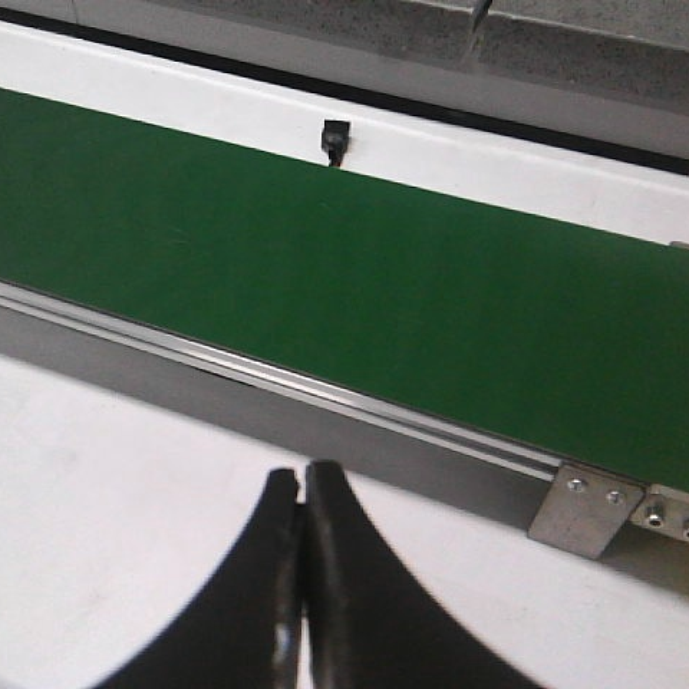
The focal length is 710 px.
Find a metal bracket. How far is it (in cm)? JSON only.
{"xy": [587, 503], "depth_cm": 30.4}
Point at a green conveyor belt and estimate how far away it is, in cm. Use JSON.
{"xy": [607, 350], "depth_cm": 33.0}
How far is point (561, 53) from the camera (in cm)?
48.5
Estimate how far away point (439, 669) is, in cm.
6.2
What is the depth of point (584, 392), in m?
0.31
